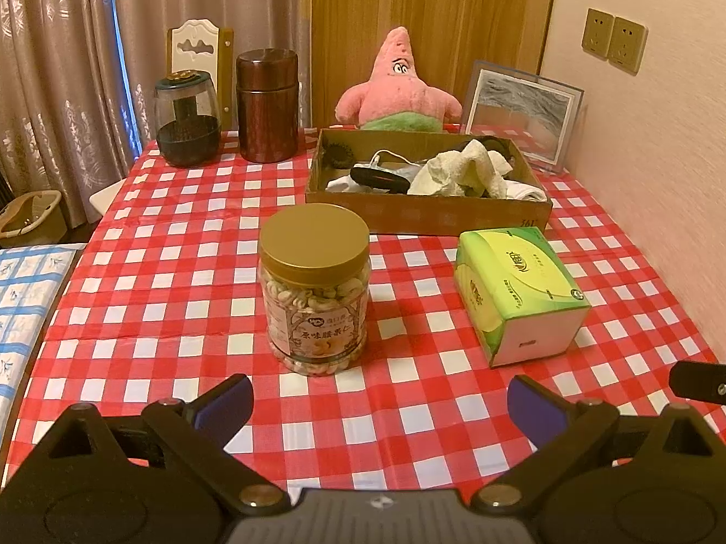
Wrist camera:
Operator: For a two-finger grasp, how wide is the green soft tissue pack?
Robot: about 11.6 centimeters
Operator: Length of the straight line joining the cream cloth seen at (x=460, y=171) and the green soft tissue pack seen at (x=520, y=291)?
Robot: about 21.8 centimeters
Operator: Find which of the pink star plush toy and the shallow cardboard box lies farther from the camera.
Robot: the pink star plush toy
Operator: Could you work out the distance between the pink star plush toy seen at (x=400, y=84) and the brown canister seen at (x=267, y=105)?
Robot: about 23.8 centimeters
